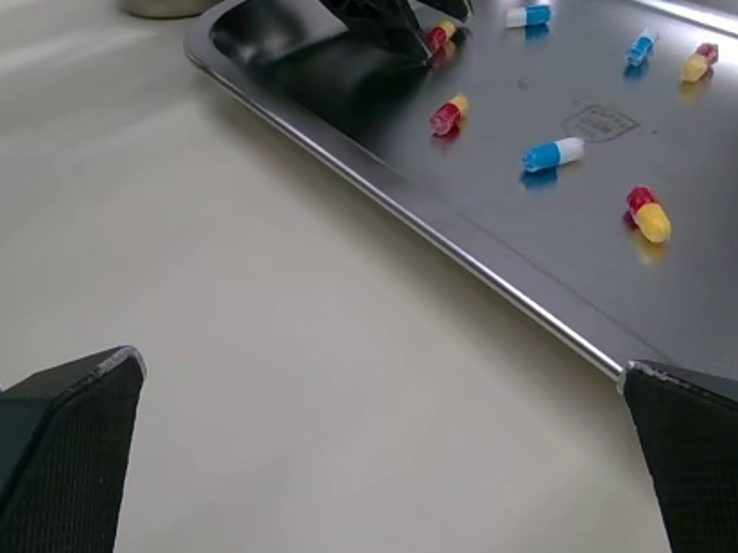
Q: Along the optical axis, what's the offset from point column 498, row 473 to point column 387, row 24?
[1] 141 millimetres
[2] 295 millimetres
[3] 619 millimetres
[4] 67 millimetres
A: 1
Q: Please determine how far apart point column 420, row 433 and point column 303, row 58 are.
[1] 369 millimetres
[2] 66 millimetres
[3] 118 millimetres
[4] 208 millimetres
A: 4
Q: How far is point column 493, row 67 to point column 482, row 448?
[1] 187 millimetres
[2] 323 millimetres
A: 1
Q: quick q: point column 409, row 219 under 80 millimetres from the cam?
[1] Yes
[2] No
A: 2
